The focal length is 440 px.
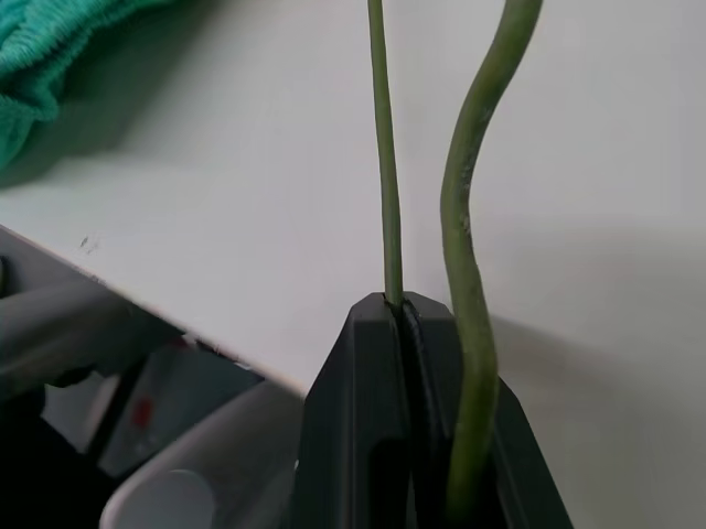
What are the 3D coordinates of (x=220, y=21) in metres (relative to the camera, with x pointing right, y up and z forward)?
(-0.052, 0.099, 0.176)

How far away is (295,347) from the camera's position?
0.416 ft

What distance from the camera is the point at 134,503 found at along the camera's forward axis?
267 millimetres

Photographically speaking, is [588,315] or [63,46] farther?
[63,46]

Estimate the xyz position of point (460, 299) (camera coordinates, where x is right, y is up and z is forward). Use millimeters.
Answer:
(15, -5, 58)

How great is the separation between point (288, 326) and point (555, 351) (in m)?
0.072

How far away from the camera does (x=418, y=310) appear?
3.08 inches

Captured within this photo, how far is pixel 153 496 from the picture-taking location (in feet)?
0.888

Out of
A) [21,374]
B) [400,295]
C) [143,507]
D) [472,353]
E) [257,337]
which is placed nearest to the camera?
[472,353]

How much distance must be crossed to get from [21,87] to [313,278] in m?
0.151

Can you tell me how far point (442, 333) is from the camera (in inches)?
2.84

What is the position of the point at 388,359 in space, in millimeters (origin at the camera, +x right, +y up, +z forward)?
(6, -15, 67)

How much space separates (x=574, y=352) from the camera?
9.2 cm

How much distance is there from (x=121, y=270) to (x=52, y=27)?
0.096 m

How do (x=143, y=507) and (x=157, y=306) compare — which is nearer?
(x=157, y=306)

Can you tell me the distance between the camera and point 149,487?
27.4 centimetres

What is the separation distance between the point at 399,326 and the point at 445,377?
0.017 m

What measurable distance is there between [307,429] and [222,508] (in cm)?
25.8

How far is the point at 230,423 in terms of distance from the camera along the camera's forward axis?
32.5cm

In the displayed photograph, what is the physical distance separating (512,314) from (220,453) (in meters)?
0.267

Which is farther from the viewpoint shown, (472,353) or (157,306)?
(157,306)

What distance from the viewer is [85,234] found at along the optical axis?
181 mm

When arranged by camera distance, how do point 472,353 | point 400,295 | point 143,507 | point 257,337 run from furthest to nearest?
point 143,507 > point 257,337 > point 400,295 > point 472,353
